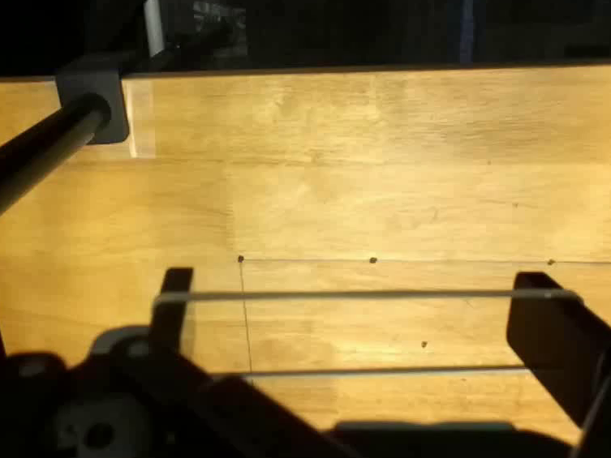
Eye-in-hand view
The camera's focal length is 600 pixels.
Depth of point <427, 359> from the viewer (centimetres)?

50.0

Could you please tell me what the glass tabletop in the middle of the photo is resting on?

The surface looks wooden, not glass.

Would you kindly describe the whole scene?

The camera looks at a light wooden surface marked with thin lines and several small dark dots. Dark gripper parts frame the bottom of the view, with pale bands stretched between them, and a dark rod with a bracket enters from the left. The area beyond the wood's top edge is mostly dark.

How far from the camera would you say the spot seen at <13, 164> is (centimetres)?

28.4

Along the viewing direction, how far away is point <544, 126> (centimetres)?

42.3

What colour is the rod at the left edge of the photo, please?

Black.

